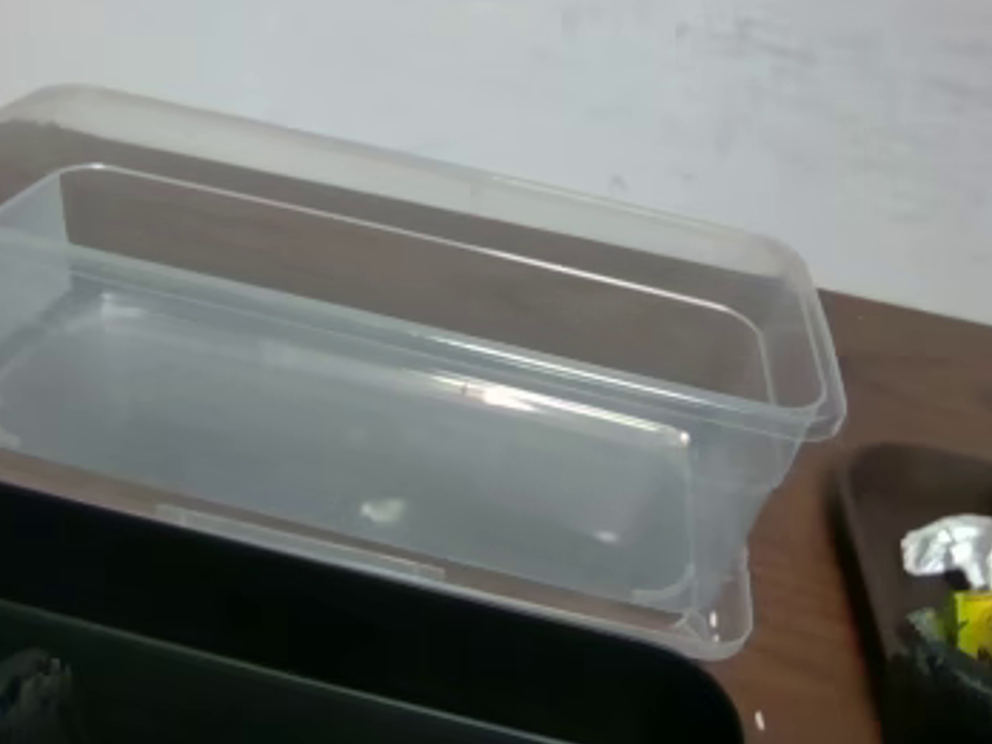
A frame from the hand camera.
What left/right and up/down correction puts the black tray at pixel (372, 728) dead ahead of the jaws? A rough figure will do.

Left by 1 inch, down by 6 inches

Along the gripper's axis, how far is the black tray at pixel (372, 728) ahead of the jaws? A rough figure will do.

~5 inches

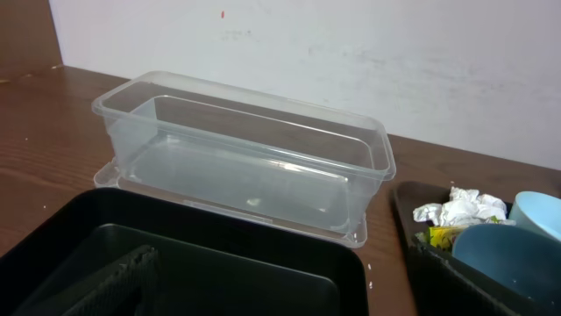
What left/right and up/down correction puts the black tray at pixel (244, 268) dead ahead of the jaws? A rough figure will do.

Left by 1 inch, down by 6 inches

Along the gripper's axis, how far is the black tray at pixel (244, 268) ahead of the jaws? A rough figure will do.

~5 inches

